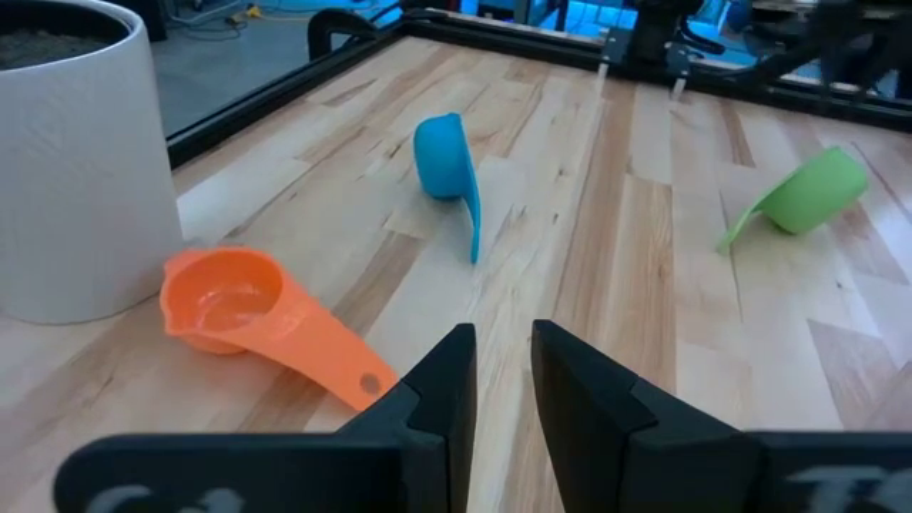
Question: In gripper-forward terms, how far away is the orange cup at 238,308 from the tips?
(a) 20.1 cm (b) 14.1 cm (c) 9.9 cm (d) 6.9 cm
Answer: b

Question: up/down in my cam frame to face the light blue cup at 442,144
(a) up (b) down
Answer: a

Question: Straight-line distance, gripper fingertips to the white plant pot at 90,223?
(a) 41.5 cm (b) 23.1 cm (c) 74.7 cm (d) 134.4 cm
Answer: b

